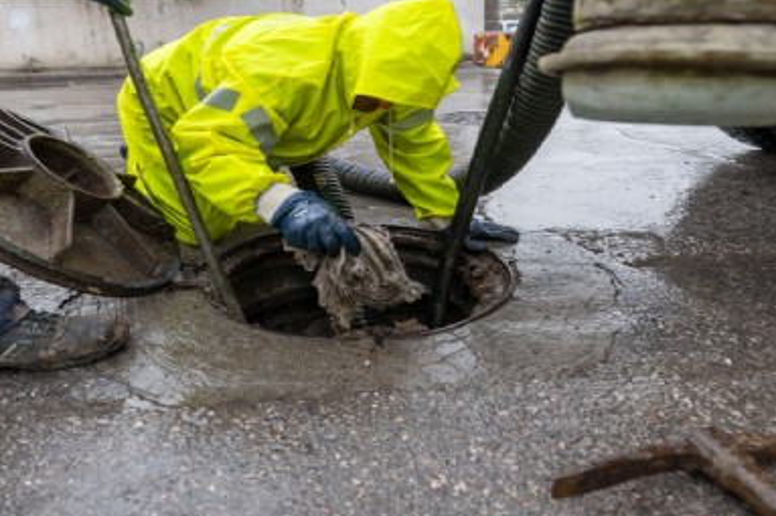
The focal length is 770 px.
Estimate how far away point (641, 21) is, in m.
0.694
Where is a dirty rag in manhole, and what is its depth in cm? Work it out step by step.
Location: (361, 278)
Edge pixels: (313, 282), (420, 284)
Span in the image = sqrt((420 - 313)^2 + (284 - 282)^2) = 107 px
Actual span: about 20.0 cm
Distance from the camera = focal length * actual span / span in the image = 770 * 20.0 / 107 = 143.9 cm
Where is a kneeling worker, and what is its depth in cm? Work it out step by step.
Location: (300, 118)
Edge pixels: (126, 142), (454, 86)
Span in the image = sqrt((454 - 126)^2 + (142 - 86)^2) = 333 px
Actual span: about 62.3 cm
Distance from the camera = focal length * actual span / span in the image = 770 * 62.3 / 333 = 144.1 cm
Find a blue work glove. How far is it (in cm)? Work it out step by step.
Location: (315, 225)
Edge pixels: (278, 209), (359, 249)
Span in the image = sqrt((359 - 278)^2 + (249 - 209)^2) = 90 px
Actual span: about 16.1 cm
Distance from the camera = focal length * actual span / span in the image = 770 * 16.1 / 90 = 137.7 cm
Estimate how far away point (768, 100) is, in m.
0.677
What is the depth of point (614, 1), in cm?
70.6
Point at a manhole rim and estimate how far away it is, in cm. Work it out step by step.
Location: (363, 332)
Edge pixels: (201, 292), (517, 284)
Span in the image = sqrt((517 - 201)^2 + (292 - 284)^2) = 316 px
Actual span: about 62.7 cm
Distance from the camera = focal length * actual span / span in the image = 770 * 62.7 / 316 = 152.8 cm
